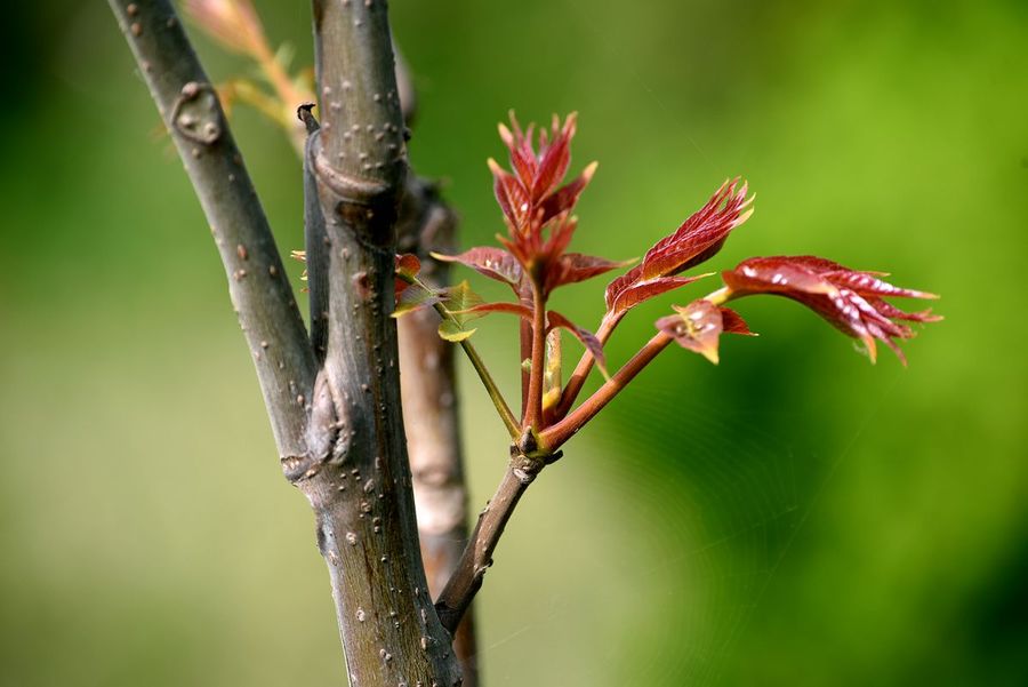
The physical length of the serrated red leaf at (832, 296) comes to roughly 2 inches.
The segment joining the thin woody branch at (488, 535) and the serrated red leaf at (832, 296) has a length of 4 inches.
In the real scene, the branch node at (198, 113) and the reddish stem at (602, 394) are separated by 5 inches, point to point.
